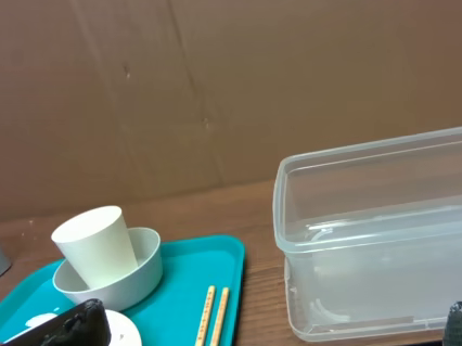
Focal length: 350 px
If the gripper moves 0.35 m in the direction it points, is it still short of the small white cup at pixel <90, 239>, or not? no
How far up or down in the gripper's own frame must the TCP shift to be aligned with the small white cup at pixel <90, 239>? 0.128 m down
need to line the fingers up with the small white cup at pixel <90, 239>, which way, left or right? left
